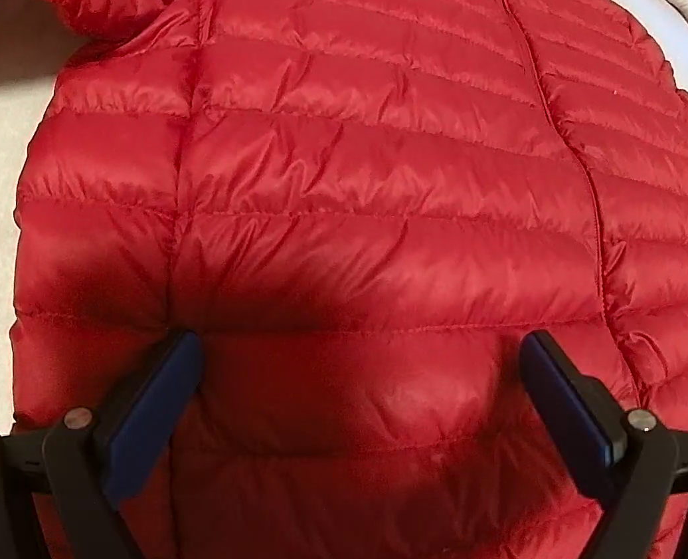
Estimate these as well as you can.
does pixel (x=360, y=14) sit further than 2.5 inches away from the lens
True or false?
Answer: True
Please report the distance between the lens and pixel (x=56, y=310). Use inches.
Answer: Roughly 3.5 inches
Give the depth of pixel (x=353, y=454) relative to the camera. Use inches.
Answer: Roughly 3.9 inches
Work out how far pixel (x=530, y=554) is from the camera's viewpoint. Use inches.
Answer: Roughly 3.9 inches
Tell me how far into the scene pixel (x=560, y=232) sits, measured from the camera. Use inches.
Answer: Roughly 5.6 inches
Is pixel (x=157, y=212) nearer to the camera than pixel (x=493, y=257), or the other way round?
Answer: Pixel (x=157, y=212)
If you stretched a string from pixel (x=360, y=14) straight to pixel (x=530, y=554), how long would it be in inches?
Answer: Roughly 8.5 inches
